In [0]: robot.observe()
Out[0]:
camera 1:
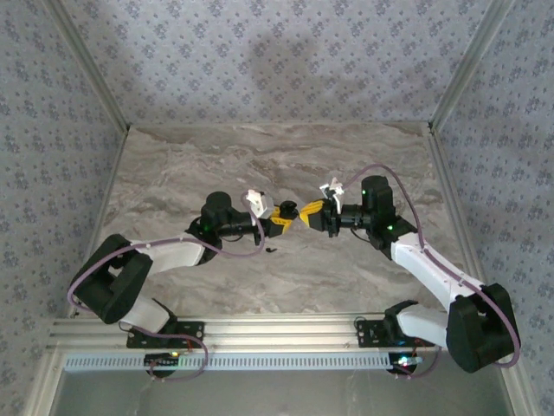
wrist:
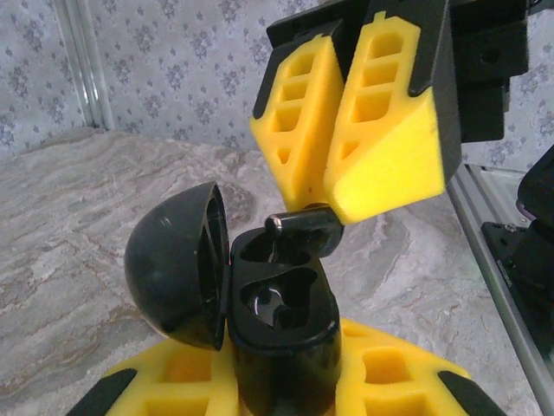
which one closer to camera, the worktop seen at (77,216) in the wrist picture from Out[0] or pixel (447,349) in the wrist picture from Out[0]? pixel (447,349) in the wrist picture from Out[0]
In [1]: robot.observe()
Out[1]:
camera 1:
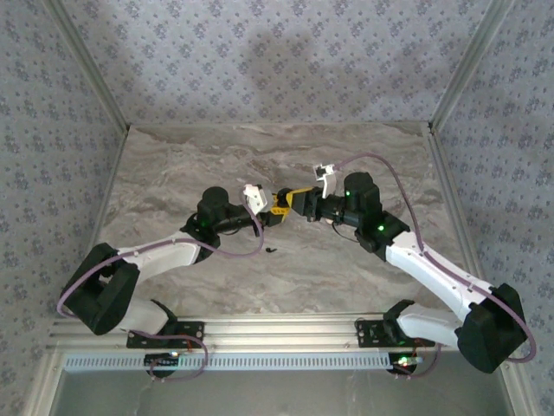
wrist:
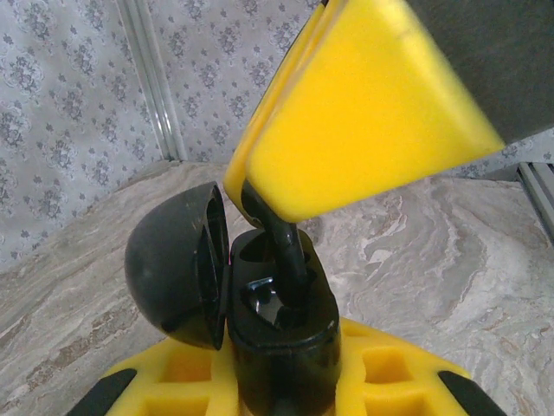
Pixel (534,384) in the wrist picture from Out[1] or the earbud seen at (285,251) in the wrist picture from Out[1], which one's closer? earbud seen at (285,251) in the wrist picture from Out[1]
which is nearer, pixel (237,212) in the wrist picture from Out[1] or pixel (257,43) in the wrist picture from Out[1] pixel (237,212) in the wrist picture from Out[1]
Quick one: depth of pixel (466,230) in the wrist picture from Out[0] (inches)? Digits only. 18.2
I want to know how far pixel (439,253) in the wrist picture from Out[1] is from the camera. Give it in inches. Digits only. 16.7
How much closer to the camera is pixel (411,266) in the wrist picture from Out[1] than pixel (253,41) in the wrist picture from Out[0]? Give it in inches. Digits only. 8.0
